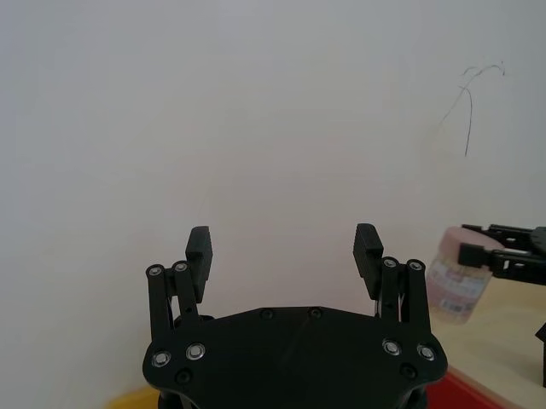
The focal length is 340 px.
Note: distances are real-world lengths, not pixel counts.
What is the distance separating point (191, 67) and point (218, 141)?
7.9 centimetres

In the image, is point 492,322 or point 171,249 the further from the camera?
point 492,322

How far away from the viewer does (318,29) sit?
1.257 feet

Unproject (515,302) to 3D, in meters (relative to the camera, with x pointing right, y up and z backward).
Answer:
(0.498, -0.199, -0.680)

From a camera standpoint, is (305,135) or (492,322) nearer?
(305,135)

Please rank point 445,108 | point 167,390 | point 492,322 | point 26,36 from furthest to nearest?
point 492,322, point 445,108, point 26,36, point 167,390

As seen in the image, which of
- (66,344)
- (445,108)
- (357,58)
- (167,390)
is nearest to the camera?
(167,390)

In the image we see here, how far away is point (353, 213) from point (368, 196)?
0.106 ft

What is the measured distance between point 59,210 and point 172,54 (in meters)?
0.186

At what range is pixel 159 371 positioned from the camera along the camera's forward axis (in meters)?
0.102

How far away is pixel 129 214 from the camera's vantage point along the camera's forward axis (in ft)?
1.121

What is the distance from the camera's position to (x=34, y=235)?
1.009 ft

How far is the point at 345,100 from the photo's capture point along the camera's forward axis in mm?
418

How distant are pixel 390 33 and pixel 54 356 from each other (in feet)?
1.756

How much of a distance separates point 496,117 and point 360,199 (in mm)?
271

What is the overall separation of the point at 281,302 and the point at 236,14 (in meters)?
0.339

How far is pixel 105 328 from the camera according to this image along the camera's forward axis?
357 millimetres

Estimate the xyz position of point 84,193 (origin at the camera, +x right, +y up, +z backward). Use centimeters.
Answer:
(-18.2, 1.2, -32.2)

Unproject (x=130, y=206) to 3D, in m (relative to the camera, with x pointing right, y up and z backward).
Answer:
(-0.145, -0.001, -0.341)

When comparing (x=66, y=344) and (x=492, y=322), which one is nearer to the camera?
(x=66, y=344)

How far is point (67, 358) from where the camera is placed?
350 mm

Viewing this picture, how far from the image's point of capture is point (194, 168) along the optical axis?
36.5 centimetres

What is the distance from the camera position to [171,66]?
33.2 cm
